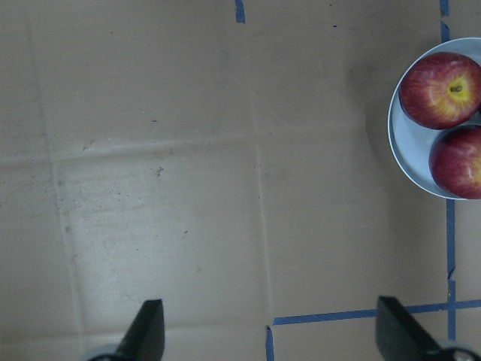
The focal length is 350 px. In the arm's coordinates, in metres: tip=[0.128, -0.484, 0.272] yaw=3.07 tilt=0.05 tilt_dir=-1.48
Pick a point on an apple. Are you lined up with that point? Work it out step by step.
Apple: at (440, 89)
Going straight down, the gripper lands at: (255, 215)
Error right in the image ≈ 0.182 m
Error up in the image ≈ 0.132 m
Image right, in the arm's axes = (cos(yaw), sin(yaw)) = (cos(3.07), sin(3.07)) = (-0.997, 0.072)
Image up, in the arm's axes = (-sin(yaw), cos(yaw)) = (-0.072, -0.997)
Move = error right * image right + error up * image up = 0.182 * (-0.997, 0.072) + 0.132 * (-0.072, -0.997) = (-0.191, -0.118) m
New position = tip + move = (0.128, -0.484) + (-0.191, -0.118) = (-0.063, -0.602) m
Distance to move = sqrt((-0.191)^2 + (-0.118)^2) = 0.225 m
Lined up (within 0.02 m)? 0.225 >= 0.02, so no
